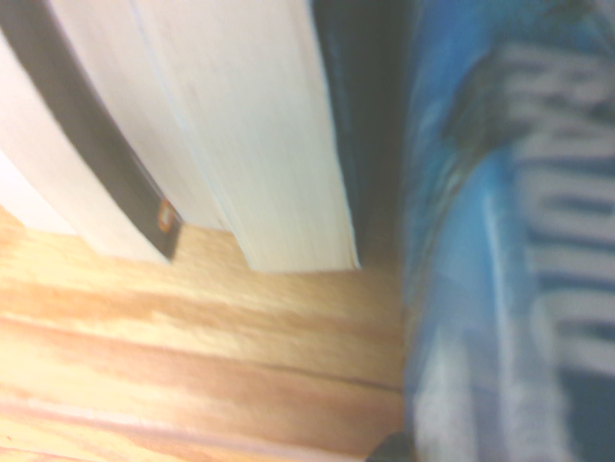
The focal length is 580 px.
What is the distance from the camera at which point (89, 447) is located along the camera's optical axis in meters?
0.43

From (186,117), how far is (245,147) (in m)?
0.01

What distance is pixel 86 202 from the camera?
0.460ft

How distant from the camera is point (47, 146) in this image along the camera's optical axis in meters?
0.12

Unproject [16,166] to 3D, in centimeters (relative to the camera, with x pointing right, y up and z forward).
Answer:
(-6.5, 1.3, 13.0)

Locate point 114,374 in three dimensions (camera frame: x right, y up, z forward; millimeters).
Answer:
(-49, -38, 149)

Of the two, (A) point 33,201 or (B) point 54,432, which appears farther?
(B) point 54,432

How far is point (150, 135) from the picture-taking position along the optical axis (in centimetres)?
13.4

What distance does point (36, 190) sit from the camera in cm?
13.8

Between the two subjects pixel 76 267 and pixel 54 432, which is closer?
pixel 76 267

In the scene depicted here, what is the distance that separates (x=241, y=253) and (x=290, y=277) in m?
0.02

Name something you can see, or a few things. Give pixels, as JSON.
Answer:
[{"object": "book", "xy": [490, 260]}]

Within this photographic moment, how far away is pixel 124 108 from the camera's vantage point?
12.6cm

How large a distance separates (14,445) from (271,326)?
354mm

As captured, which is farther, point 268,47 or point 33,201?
point 33,201

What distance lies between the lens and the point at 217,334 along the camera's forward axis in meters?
0.16

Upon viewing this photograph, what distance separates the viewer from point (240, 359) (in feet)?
0.52
